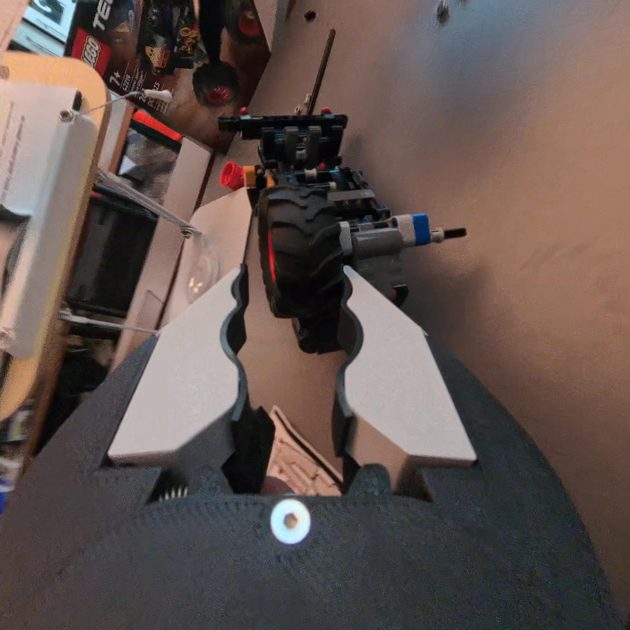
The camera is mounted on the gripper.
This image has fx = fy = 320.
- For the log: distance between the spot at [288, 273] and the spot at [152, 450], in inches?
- My estimate is 3.0 inches.
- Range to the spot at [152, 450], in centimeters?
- Estimated at 6.2 centimeters.
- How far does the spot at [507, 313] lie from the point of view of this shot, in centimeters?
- Approximately 16.6 centimeters.
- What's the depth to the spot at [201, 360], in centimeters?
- It's about 8.3 centimeters away.
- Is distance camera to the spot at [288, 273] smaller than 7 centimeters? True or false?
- false
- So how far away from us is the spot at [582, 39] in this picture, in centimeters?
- I'd estimate 16.3 centimeters.
